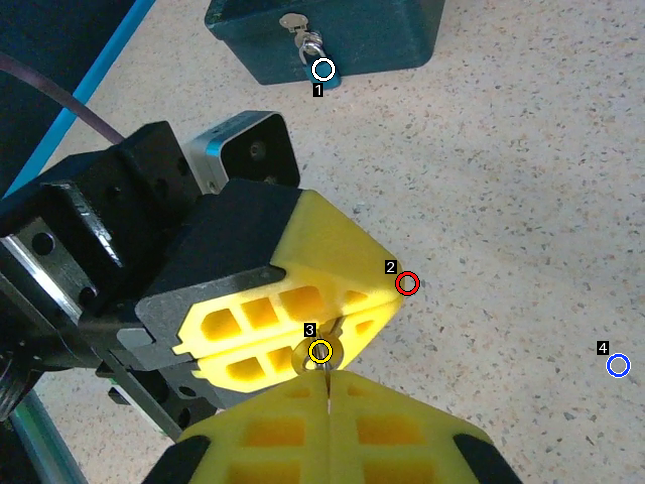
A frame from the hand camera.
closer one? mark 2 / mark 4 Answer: mark 4
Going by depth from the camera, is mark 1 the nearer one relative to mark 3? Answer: no
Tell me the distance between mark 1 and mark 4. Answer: ~27.4 cm
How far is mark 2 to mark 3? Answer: ~15.1 cm
